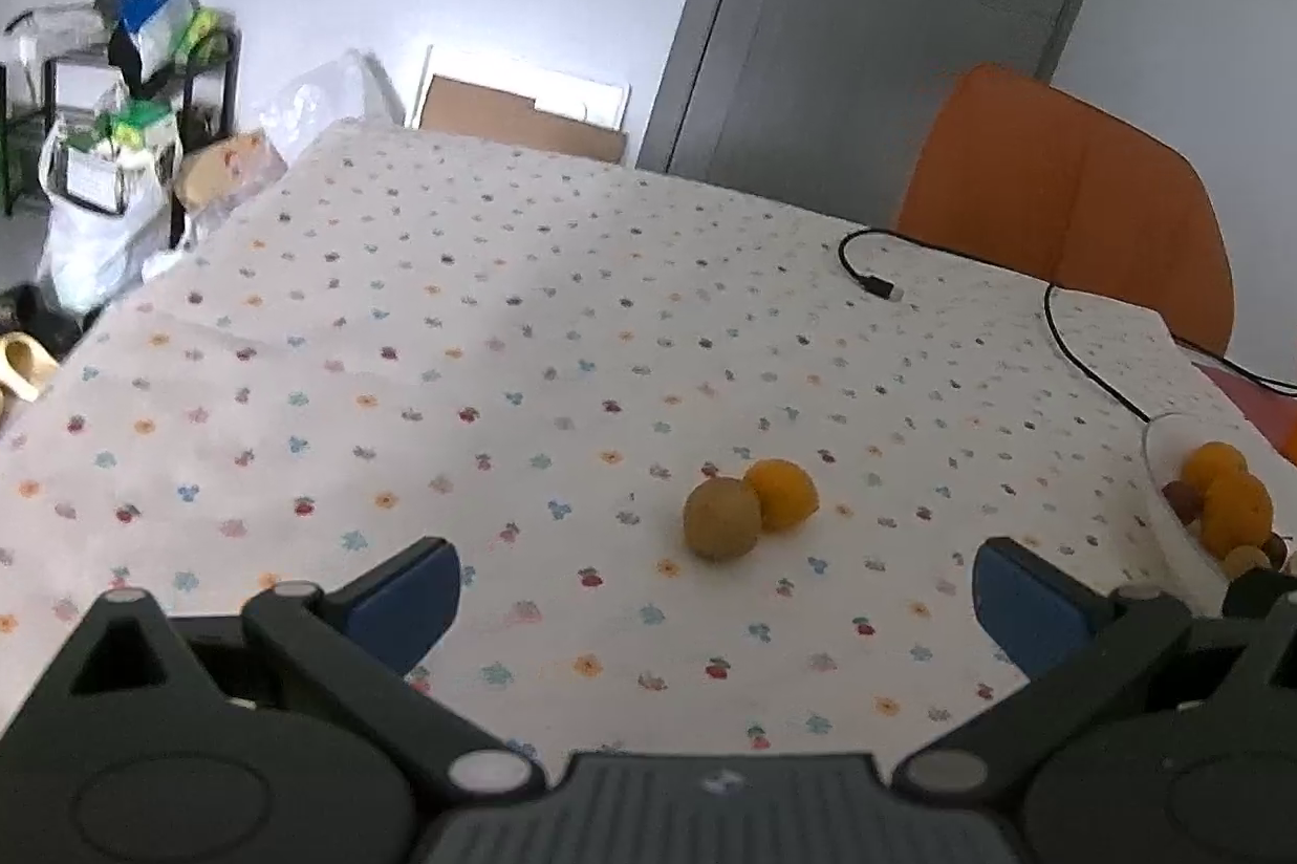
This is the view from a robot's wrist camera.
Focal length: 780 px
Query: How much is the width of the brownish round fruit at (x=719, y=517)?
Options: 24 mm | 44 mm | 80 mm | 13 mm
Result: 24 mm
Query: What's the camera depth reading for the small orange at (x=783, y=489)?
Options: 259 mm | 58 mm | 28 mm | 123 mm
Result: 259 mm
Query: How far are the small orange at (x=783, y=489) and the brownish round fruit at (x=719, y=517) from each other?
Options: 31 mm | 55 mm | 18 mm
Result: 31 mm
